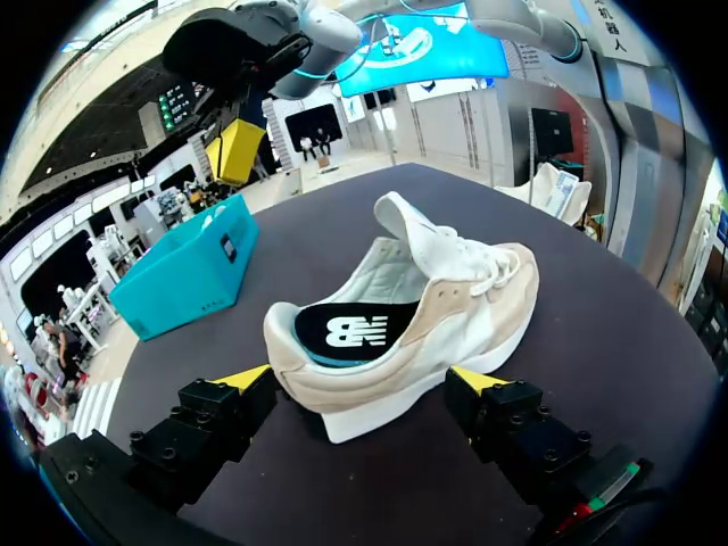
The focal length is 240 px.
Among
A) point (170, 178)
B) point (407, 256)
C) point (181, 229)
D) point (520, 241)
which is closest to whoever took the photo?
point (407, 256)

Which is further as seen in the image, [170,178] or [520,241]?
[170,178]

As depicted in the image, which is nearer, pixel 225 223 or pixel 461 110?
pixel 225 223

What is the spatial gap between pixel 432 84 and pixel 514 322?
4.553m

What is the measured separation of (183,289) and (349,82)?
147.0 centimetres

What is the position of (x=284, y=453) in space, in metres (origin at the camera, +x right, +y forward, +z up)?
(-0.070, 0.170, -0.160)

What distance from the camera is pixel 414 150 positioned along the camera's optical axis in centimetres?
487.7

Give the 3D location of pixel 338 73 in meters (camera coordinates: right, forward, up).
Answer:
(-0.141, 1.071, 1.262)

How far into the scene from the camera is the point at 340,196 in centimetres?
74.9

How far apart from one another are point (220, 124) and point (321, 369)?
178 millimetres

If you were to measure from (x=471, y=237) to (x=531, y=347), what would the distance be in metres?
0.231

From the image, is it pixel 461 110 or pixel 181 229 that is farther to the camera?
pixel 461 110

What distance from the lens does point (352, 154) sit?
673.1cm

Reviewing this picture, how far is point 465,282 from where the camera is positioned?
146 mm

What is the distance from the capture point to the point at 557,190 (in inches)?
38.96

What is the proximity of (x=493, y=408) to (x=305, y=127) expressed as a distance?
7530 millimetres

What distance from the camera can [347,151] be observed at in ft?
23.217

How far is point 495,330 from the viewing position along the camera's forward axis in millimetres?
174

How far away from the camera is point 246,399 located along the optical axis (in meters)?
0.073

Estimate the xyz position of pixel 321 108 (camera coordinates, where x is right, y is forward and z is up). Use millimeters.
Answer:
(-1166, 5674, 4967)

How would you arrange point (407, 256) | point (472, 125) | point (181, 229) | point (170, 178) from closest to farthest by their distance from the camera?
point (407, 256) < point (181, 229) < point (472, 125) < point (170, 178)

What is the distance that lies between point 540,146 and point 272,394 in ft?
6.475

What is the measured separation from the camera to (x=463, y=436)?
15.1cm
